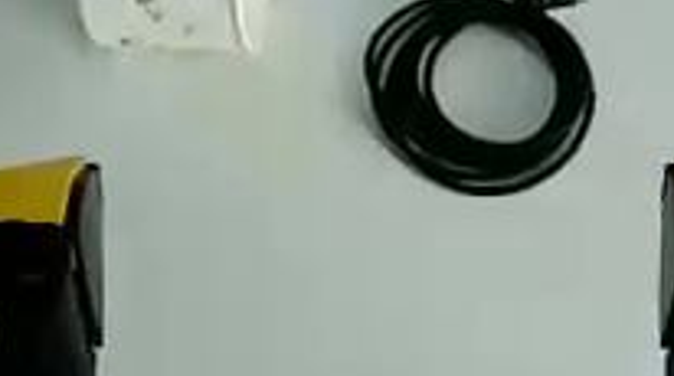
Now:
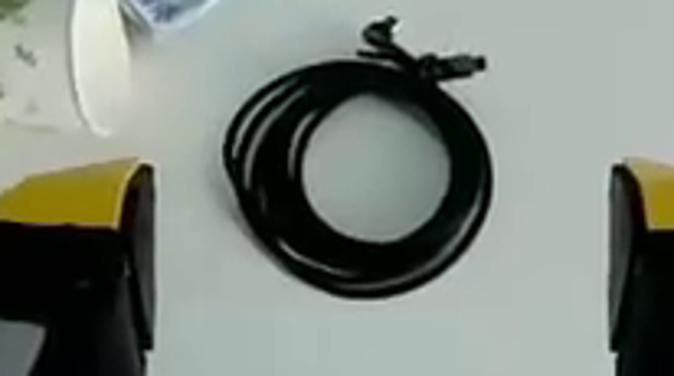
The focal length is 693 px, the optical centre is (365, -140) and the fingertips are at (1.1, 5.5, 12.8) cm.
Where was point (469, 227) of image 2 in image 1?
[576, 133]
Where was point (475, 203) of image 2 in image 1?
[581, 113]
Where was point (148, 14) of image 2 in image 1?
out of view
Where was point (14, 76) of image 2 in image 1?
[173, 0]
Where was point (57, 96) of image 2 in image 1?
[216, 17]
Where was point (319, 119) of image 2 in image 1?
[443, 41]
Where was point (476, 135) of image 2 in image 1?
[579, 56]
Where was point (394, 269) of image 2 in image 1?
[512, 169]
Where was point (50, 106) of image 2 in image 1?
[208, 27]
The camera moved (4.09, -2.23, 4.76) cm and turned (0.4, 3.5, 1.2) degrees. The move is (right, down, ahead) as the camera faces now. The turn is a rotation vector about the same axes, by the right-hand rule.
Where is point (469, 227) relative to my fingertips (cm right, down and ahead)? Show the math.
In image 1: (576, 133)
Lens distortion: too large to triangulate
Depth by eye ≈ 24.8 cm
Right of the camera ≈ 4.2 cm
Down from the camera ≈ 14.7 cm
From the fingertips = (right, down, depth) - fingertips = (4.2, 14.7, 24.8) - (1.1, 5.5, 12.8) = (3.1, 9.2, 12.0) cm
If I closed now, would that point be between the fingertips? no
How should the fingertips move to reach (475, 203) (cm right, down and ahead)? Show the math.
In image 1: (581, 113)
Lens distortion: too large to triangulate
Depth by eye ≈ 25.5 cm
Right of the camera ≈ 4.5 cm
Down from the camera ≈ 14.0 cm
From the fingertips = (right, down, depth) - fingertips = (4.5, 14.0, 25.5) - (1.1, 5.5, 12.8) = (3.4, 8.5, 12.7) cm
If I closed now, would that point be between the fingertips? no
